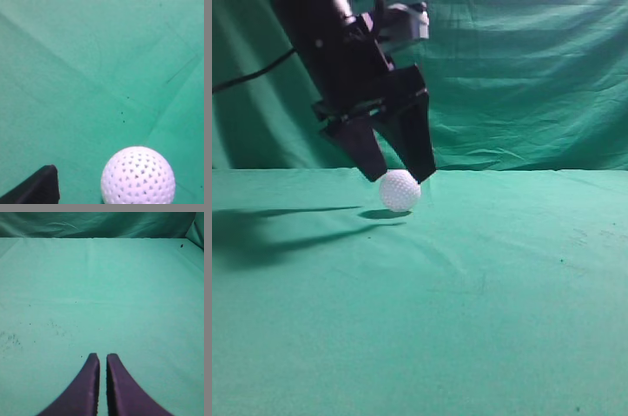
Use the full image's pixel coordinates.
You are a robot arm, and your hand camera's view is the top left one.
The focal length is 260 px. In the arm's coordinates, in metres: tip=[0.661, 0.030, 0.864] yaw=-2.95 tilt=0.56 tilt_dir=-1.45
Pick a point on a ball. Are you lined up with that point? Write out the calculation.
Ball: pixel (139, 185)
Spot straight below the gripper: (139, 185)
Offset right in the image ≈ 0.000 m
Offset up in the image ≈ 0.000 m
Image right, in the arm's axes = (cos(yaw), sin(yaw)) = (cos(-2.95), sin(-2.95)) = (-0.982, -0.190)
Image up, in the arm's axes = (-sin(yaw), cos(yaw)) = (0.190, -0.982)
Move = offset right × image right + offset up × image up = 0.000 × (-0.982, -0.190) + 0.000 × (0.190, -0.982) = (0.000, 0.000) m
New position = tip + move = (0.661, 0.030) + (0.000, 0.000) = (0.661, 0.030) m
Length of the move = √(0.000² + 0.000²) = 0.000 m
Lined up (within 0.02 m)? 0.000 < 0.02, so yes
